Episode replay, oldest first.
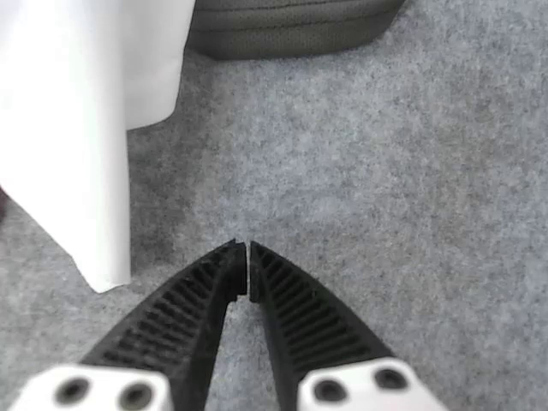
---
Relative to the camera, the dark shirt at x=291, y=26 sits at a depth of 135 mm.
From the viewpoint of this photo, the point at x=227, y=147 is 141 mm away.
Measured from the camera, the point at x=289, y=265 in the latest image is 115 mm away.
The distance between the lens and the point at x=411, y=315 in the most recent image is 141 mm.
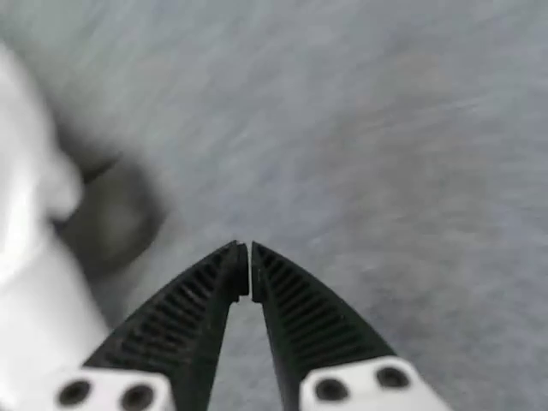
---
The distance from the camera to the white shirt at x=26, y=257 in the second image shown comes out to 216 mm.
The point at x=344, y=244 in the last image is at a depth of 237 mm.
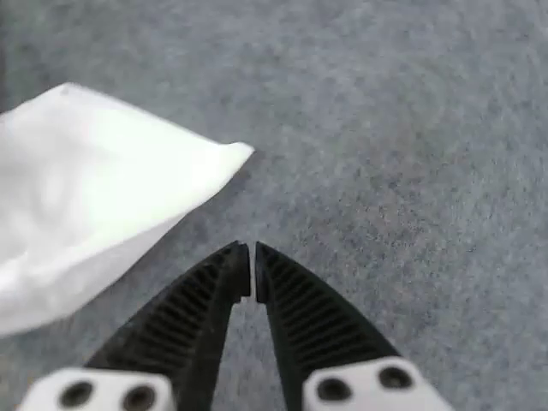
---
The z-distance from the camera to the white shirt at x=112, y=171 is 173 mm.
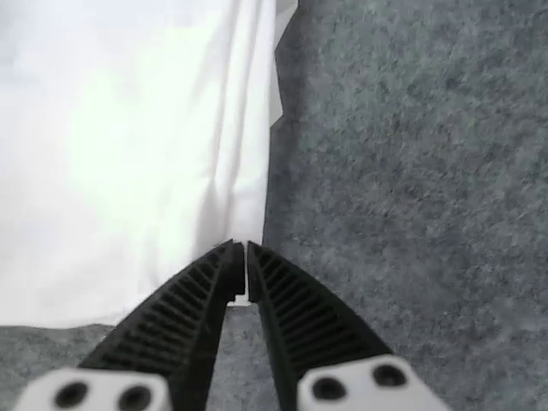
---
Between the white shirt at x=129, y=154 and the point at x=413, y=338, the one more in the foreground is the white shirt at x=129, y=154.
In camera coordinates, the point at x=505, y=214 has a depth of 152 mm.
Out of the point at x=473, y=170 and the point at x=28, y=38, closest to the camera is the point at x=28, y=38.
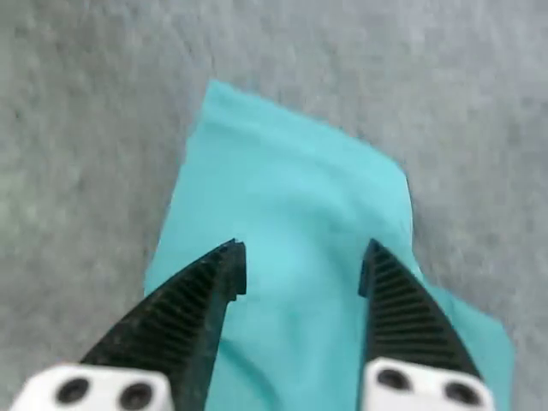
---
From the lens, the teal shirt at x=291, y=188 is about 179 mm away.
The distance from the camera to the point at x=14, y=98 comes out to 169 mm.
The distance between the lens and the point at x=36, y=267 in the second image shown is 216 mm.
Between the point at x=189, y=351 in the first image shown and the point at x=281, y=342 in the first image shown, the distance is 20 mm.
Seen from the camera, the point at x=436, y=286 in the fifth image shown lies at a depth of 201 mm.
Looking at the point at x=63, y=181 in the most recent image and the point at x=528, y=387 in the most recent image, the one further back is the point at x=528, y=387 in the most recent image.
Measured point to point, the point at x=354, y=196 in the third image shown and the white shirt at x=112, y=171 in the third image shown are 126 mm apart.
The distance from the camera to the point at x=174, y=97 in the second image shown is 232 mm.
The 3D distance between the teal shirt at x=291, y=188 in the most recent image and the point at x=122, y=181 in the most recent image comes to 79 mm.
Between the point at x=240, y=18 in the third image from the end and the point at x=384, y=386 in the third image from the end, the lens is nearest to the point at x=384, y=386 in the third image from the end.
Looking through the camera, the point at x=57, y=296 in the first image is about 134 mm away.
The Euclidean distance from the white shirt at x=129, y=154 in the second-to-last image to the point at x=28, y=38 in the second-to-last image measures 47 mm.
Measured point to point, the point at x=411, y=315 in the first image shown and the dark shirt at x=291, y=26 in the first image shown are 111 mm apart.
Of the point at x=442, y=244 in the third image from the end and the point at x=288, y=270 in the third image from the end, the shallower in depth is the point at x=288, y=270 in the third image from the end.
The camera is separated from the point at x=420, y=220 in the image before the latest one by 150 mm.
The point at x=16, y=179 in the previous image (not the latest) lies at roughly 134 mm from the camera.
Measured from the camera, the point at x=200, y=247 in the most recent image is 186 mm away.
